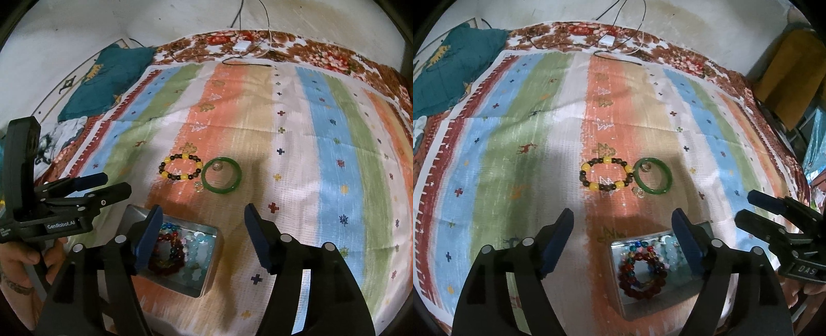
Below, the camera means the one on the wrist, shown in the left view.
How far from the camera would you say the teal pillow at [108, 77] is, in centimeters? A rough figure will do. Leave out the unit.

57

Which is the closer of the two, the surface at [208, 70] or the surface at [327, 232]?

surface at [327, 232]

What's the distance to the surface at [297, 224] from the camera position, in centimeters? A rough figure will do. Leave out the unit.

21

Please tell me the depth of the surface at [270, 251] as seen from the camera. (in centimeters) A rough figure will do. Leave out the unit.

7

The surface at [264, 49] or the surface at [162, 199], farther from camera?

surface at [264, 49]

